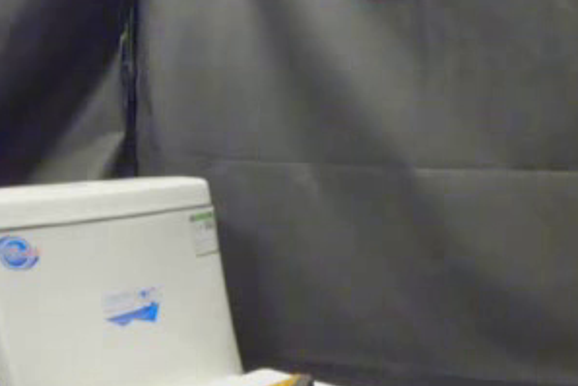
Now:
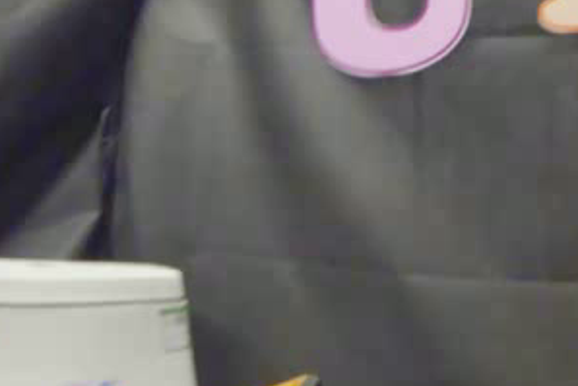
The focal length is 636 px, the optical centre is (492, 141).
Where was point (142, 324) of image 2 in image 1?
[174, 232]
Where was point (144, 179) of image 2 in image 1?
[164, 96]
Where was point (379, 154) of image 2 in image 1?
[384, 57]
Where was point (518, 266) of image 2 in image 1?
[519, 158]
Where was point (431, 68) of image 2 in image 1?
out of view
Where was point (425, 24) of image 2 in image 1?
out of view
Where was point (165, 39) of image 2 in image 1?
out of view
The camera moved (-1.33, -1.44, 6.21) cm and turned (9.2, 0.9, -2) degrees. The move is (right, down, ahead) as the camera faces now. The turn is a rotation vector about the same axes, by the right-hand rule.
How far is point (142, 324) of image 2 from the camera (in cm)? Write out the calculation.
In image 1: (174, 232)
Lens distortion: too large to triangulate
Depth by eye: about 64.9 cm
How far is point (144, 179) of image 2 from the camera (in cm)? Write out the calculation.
In image 1: (164, 96)
Lens distortion: too large to triangulate
Depth by eye: about 91.1 cm
